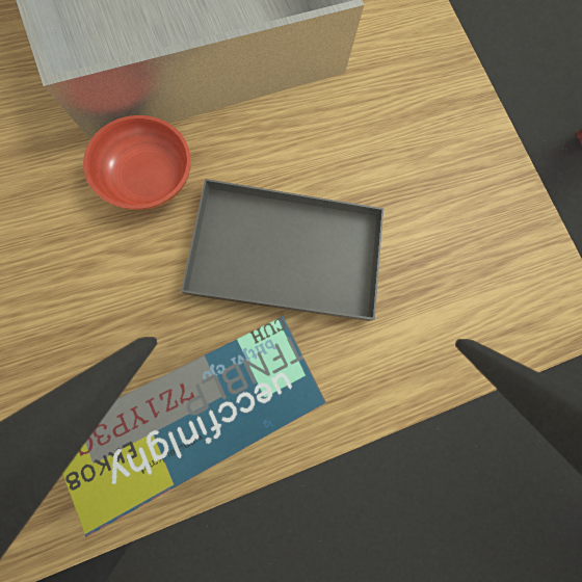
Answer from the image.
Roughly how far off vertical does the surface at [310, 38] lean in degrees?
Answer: 0°
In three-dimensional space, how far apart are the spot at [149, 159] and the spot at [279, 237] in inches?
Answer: 5 inches
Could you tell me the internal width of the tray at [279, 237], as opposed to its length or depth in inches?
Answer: 4 inches
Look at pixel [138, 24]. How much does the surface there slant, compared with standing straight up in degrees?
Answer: 90°
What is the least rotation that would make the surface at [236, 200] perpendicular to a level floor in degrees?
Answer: 90°
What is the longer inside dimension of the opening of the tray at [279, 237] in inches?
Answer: 6 inches
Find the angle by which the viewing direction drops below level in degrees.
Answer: 79°
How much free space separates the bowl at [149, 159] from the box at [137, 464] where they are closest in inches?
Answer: 5 inches
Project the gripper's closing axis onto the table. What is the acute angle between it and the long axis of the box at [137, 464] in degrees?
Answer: 27°
